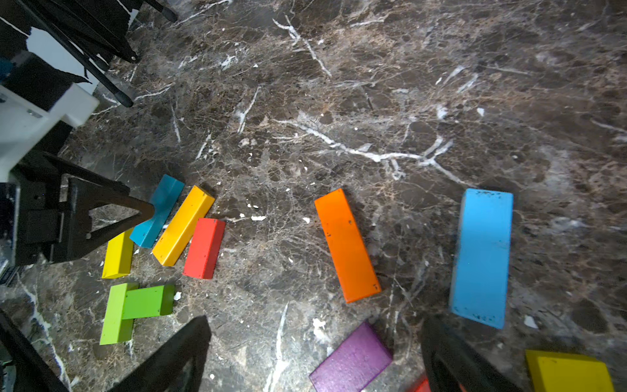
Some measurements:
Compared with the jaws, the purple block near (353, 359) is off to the right.
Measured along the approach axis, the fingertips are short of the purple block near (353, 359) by 3cm.
